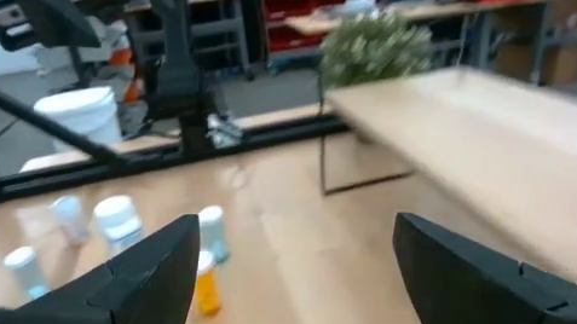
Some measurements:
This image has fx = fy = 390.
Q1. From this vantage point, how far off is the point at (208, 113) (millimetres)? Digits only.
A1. 683

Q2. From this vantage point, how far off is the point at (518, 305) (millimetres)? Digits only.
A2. 65

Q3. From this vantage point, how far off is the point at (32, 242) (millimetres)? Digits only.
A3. 514

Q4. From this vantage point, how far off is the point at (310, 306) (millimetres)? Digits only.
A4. 381

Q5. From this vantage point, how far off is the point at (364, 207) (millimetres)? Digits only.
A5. 525

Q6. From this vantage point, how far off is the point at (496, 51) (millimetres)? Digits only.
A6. 3656

